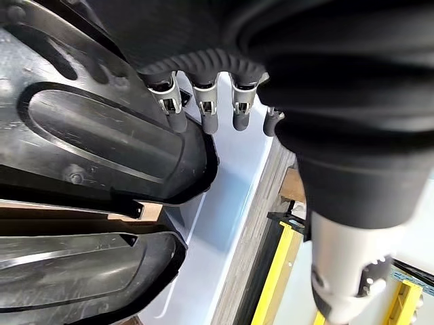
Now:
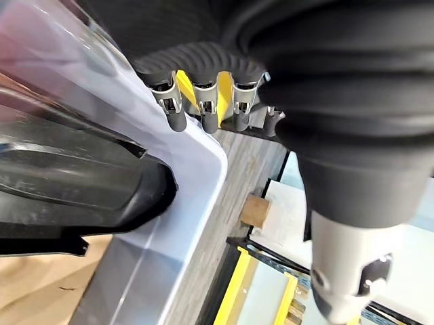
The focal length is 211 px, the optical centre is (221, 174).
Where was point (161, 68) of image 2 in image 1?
on the gripper
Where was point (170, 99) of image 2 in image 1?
on the gripper
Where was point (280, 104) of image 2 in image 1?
on the gripper
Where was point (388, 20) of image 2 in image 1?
on the gripper
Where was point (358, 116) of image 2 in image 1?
on the gripper
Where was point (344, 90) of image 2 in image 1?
on the gripper
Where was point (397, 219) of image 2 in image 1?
on the gripper
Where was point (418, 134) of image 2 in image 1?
on the gripper
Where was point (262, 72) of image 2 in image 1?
on the gripper
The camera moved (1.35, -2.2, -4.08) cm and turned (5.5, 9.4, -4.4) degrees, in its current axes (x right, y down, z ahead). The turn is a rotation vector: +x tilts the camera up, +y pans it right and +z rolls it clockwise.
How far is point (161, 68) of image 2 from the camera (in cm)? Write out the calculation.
In image 1: it moves with the camera, so can't triangulate
Depth by eye ≈ 9.2 cm
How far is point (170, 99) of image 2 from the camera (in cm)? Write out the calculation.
In image 1: it moves with the camera, so can't triangulate
Depth by eye ≈ 13.9 cm
